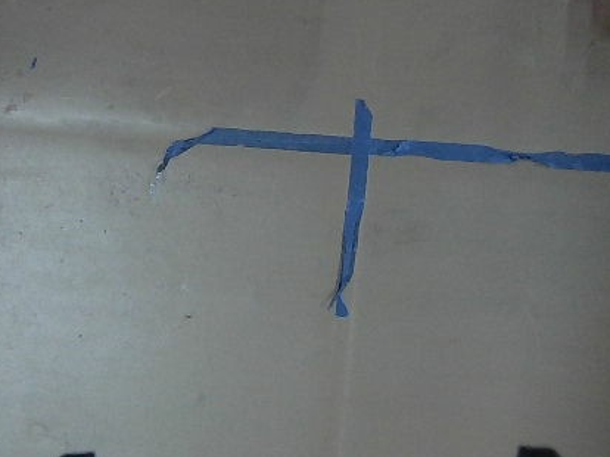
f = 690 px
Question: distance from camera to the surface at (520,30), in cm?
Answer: 39.5cm.

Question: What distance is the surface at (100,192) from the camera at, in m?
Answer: 0.401m.

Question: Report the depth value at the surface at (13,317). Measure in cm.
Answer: 41.1cm.

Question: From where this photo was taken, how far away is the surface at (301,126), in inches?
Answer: 15.7in.

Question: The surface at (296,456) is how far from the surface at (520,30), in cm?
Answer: 28.5cm.

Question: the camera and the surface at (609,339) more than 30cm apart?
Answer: Yes.

